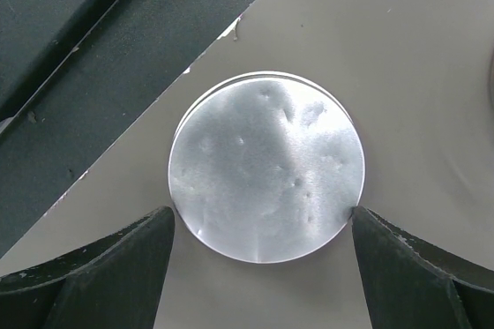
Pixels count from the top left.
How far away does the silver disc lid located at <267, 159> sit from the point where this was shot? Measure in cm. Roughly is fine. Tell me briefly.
The silver disc lid located at <267, 159> is at a depth of 14 cm.
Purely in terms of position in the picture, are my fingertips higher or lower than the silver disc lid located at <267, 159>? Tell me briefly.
The fingertips are lower in the picture.
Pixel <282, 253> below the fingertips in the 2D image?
Yes.
